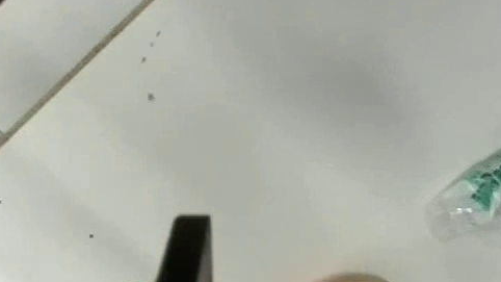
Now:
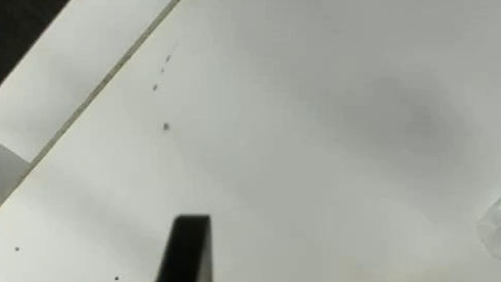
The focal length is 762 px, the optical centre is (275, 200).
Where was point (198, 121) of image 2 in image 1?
[180, 95]
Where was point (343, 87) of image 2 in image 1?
[315, 75]
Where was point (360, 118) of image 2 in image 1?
[328, 103]
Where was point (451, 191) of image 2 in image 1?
[403, 177]
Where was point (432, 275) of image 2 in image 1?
[380, 252]
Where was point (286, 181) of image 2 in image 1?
[256, 157]
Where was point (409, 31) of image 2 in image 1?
[379, 28]
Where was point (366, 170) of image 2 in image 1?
[329, 151]
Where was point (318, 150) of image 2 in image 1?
[288, 130]
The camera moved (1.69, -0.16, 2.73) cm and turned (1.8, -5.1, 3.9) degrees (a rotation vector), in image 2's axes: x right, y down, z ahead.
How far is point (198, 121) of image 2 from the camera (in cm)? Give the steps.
Same point in image 1: (180, 95)
Lens distortion: small
Without the rotation = (180, 95) rotated by (-1.8, 5.1, -3.9) degrees = (242, 124)
Parallax in x = 242 − 198 = 44 px
Pixels from centre = 242 − 275 = -33 px
Depth = (focal length × move right − pixels from centre × move ahead) / parallax = (762 × 1.69 − (-33) × 2.73) / 44 = (1287.78 − (-90.09)) / 44 = 1377.87 / 44 = 31.3 cm
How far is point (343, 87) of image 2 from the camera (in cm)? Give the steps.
Same point in image 1: (315, 75)
Lens distortion: small
Without the rotation = (315, 75) rotated by (-1.8, 5.1, -3.9) degrees = (375, 94)
Parallax in x = 375 − 343 = 32 px
Pixels from centre = 375 − 275 = 100 px
Depth = (focal length × move right − pixels from centre × move ahead) / parallax = (762 × 1.69 − 100 × 2.73) / 32 = (1287.78 − 273) / 32 = 1014.78 / 32 = 31.7 cm
